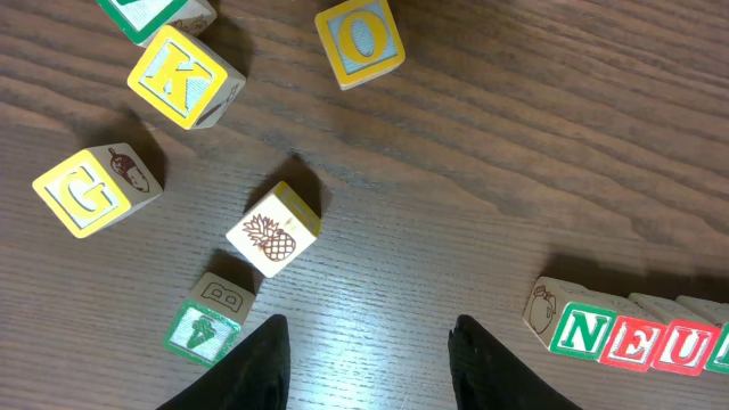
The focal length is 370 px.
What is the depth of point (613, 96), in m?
0.191
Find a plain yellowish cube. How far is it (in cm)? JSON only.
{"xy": [355, 26], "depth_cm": 14.7}
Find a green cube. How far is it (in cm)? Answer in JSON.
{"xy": [201, 336], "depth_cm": 17.7}
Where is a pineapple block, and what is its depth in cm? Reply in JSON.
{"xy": [275, 232], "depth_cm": 16.5}
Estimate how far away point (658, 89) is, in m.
0.191
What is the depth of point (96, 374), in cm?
21.1
